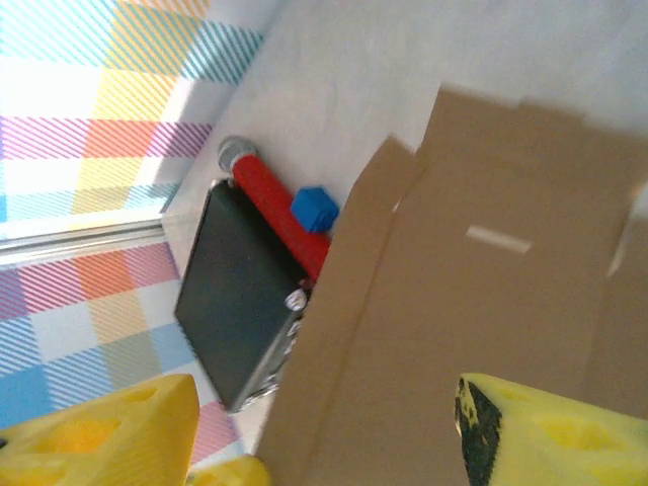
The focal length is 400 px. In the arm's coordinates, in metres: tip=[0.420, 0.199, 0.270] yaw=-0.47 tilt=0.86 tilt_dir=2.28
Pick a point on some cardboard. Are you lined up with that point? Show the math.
Cardboard: at (456, 284)
Where the gripper would land, going straight down: (596, 254)
Offset right in the image ≈ -0.060 m
Offset up in the image ≈ -0.018 m
Image right, in the arm's axes = (cos(yaw), sin(yaw)) = (cos(-0.47), sin(-0.47)) = (0.892, -0.453)
Image up, in the arm's axes = (-sin(yaw), cos(yaw)) = (0.453, 0.892)
Move = offset right × image right + offset up × image up = -0.060 × (0.892, -0.453) + (-0.018) × (0.453, 0.892) = (-0.062, 0.011) m
New position = tip + move = (0.420, 0.199) + (-0.062, 0.011) = (0.358, 0.210) m
Length of the move = √((-0.062)² + 0.011²) = 0.063 m
Lined up (within 0.02 m)? 0.063 ≥ 0.02, so no
